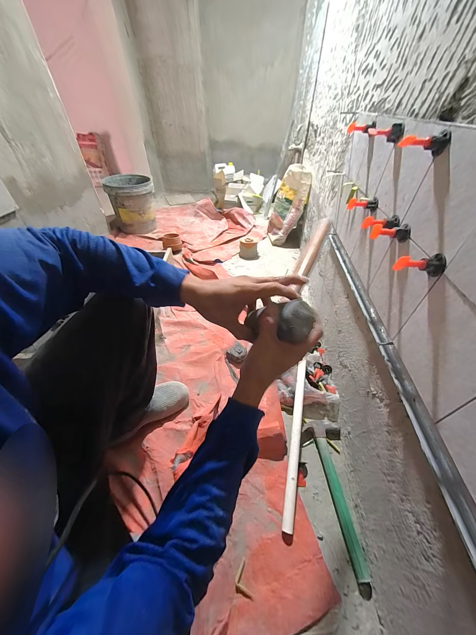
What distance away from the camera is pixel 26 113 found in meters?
0.95

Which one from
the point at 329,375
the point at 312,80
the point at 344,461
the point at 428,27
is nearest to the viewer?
the point at 428,27

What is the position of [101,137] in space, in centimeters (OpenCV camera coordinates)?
(-120.4, -158.2, 197.3)

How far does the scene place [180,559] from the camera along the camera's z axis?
0.779 ft

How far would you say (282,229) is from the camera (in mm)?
1446

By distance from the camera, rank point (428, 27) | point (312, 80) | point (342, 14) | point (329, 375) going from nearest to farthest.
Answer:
point (428, 27) < point (329, 375) < point (342, 14) < point (312, 80)

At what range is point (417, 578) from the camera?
1.114ft

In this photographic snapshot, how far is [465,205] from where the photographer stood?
0.29 m

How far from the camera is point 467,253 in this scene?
0.28 m

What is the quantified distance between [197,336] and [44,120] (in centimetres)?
122.2

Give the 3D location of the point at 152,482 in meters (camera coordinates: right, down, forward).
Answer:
(-0.216, 0.417, 0.569)

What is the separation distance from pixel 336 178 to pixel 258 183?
138.7 cm

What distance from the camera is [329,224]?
47.6cm

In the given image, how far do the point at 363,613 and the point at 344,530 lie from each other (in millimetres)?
114

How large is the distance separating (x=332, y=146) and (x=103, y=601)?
1304 millimetres

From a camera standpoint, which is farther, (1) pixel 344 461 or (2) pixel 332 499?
(1) pixel 344 461

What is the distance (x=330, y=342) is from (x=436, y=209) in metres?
0.50

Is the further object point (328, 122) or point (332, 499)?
point (328, 122)

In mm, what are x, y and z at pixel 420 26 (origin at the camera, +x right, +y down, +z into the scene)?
(346, -550, 425)

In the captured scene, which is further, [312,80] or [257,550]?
[312,80]

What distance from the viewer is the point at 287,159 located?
1839mm

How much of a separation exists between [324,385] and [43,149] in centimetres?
154.8

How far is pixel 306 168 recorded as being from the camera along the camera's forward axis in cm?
135.6
